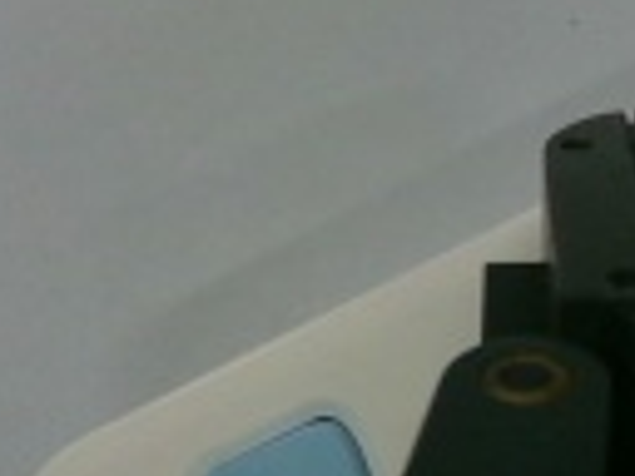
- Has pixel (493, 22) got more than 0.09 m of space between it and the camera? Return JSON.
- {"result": true}
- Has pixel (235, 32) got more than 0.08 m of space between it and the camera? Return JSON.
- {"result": true}
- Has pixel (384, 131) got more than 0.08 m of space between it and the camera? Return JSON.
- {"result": true}
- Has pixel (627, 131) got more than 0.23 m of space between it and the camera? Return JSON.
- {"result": false}
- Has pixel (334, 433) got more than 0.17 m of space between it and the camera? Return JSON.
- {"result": false}
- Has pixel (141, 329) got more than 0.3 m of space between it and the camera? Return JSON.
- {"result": false}
